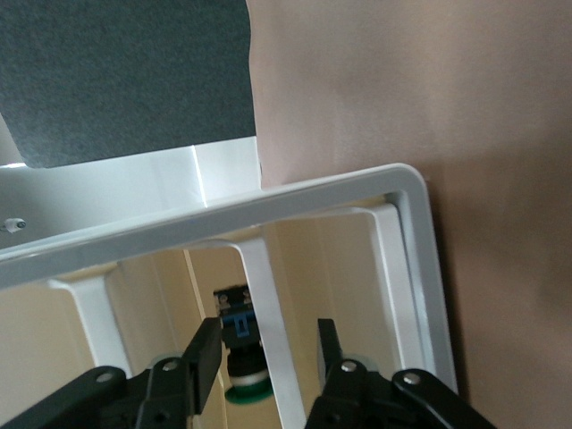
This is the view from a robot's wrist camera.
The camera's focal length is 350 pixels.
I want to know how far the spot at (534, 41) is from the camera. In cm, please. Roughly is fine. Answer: 11 cm.
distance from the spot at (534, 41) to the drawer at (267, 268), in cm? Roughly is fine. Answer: 13 cm.
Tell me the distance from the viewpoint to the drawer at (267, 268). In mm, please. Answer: 158 mm.
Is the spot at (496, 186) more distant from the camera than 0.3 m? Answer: No.
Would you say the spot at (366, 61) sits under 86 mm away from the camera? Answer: No.
